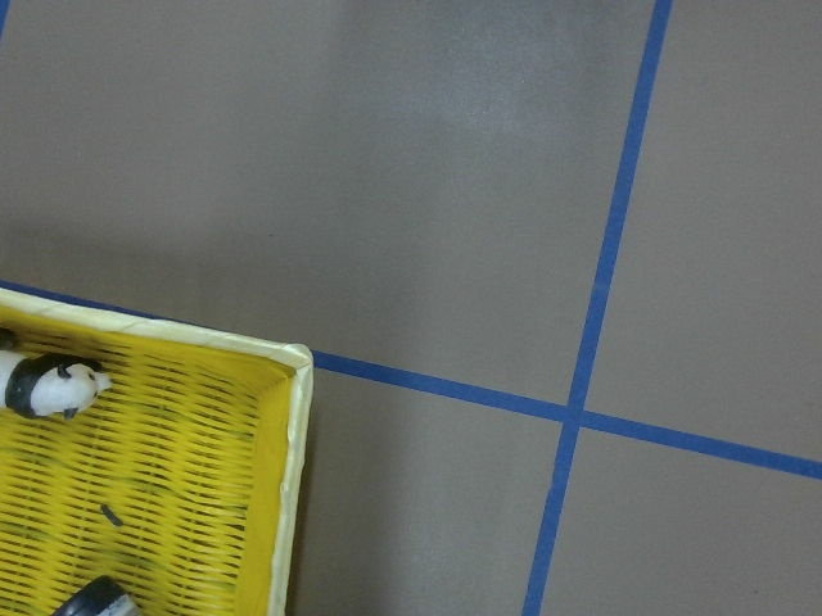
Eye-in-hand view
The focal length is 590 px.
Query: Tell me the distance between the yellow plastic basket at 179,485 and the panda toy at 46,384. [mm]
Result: Around 92 millimeters.
